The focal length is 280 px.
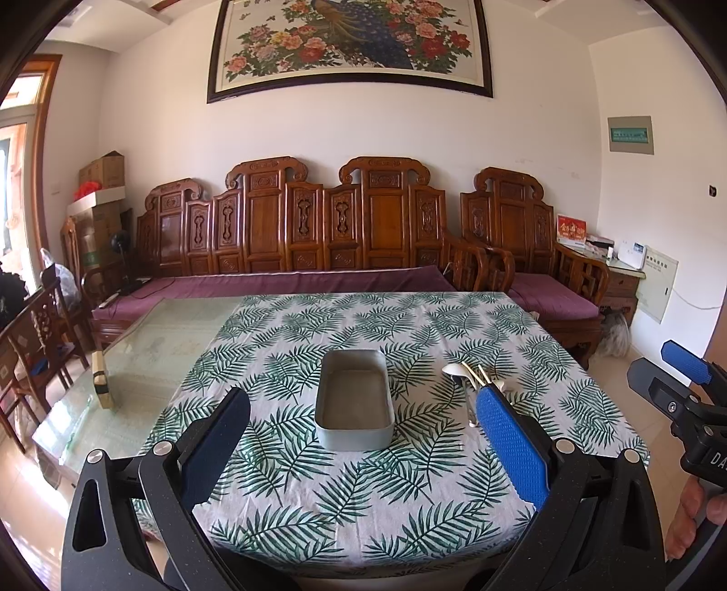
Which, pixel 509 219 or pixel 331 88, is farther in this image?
pixel 509 219

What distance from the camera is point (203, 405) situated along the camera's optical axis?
46.4cm

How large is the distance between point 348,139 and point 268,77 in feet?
2.253

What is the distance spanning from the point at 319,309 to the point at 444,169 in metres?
1.212

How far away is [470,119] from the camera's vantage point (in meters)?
1.335

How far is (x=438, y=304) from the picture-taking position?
885mm

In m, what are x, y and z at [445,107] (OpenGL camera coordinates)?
(0.496, 1.219, -1.312)

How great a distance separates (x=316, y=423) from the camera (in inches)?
15.00

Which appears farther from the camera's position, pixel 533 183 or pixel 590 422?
pixel 533 183

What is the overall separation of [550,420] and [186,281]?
1.799m

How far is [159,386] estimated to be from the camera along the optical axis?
1.620 feet

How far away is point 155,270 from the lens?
1.539 m

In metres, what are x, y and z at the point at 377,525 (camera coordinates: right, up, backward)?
(0.019, -0.278, -0.281)

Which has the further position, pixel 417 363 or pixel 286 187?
pixel 286 187

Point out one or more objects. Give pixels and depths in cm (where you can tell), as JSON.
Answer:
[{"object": "grey rectangular tin", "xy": [354, 400], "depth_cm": 50.2}, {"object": "leaf-print cloth", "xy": [363, 491], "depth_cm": 33.1}, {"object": "small block", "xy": [102, 377]}, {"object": "carved wooden sofa", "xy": [317, 237], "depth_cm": 153.5}]

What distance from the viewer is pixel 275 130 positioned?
136.6 centimetres

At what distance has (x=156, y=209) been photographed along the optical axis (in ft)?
4.780

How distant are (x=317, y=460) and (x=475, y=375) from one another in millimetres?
343
